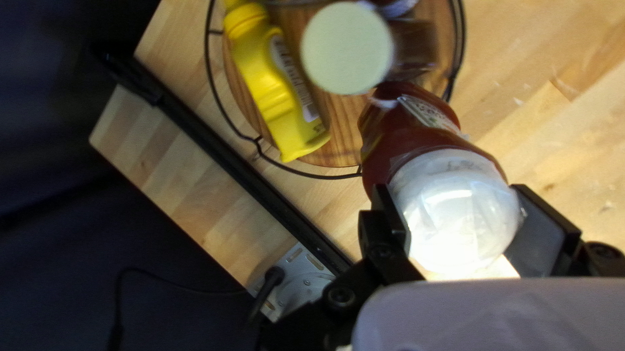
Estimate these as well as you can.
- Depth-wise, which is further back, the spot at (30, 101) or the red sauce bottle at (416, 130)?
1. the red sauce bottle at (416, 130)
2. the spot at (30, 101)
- 2
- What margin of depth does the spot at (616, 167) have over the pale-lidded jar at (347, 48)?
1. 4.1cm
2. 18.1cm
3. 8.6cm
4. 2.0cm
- 2
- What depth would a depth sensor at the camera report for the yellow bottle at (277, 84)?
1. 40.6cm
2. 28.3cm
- 2
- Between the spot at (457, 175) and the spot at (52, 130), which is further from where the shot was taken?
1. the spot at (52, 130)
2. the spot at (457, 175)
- 1
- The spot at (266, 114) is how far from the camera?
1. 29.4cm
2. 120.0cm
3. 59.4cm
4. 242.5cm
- 1
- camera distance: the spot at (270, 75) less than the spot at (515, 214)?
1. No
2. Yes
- 1
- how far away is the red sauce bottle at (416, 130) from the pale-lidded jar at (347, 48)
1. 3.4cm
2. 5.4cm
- 2
